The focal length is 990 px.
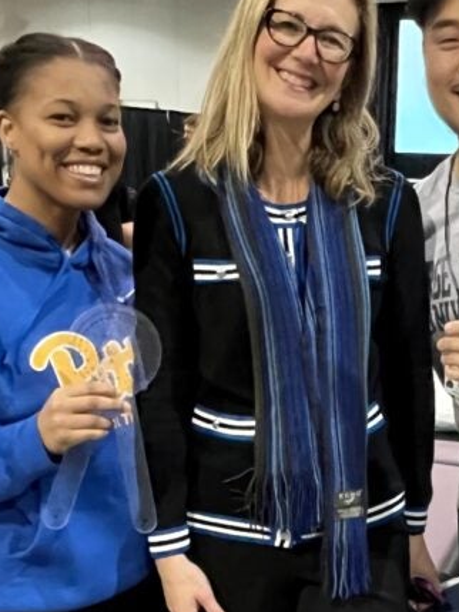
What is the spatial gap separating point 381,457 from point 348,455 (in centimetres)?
8

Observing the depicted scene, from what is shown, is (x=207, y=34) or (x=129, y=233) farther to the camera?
(x=207, y=34)

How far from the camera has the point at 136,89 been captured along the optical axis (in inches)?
528

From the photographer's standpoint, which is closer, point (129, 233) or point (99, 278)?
point (99, 278)

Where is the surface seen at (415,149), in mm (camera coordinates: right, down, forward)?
(2258, -1871, 12119)

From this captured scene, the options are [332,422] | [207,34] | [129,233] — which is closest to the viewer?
[332,422]

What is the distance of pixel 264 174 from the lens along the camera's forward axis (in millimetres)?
1274

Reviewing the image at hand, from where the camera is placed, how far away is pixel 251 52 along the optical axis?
4.07ft

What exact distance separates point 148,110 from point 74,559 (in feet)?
38.8

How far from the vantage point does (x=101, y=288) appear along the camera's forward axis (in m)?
1.38

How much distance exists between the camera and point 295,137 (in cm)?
127

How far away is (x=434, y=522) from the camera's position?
7.47ft

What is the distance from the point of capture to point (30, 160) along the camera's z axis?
4.43ft

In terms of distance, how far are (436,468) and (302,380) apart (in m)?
1.45

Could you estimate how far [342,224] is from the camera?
1.26m

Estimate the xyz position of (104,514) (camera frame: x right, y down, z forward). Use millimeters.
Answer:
(-169, 282, 1328)

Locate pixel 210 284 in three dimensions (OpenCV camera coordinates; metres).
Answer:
(-0.02, -0.02, 1.23)

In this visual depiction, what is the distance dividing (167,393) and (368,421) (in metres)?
0.26

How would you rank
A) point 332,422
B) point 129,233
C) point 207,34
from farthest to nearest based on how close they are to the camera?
point 207,34 > point 129,233 > point 332,422

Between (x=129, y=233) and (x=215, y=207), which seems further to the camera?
(x=129, y=233)

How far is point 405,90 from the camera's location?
39.3 ft

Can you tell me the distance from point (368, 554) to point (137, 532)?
322 mm

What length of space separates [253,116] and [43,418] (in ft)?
1.47
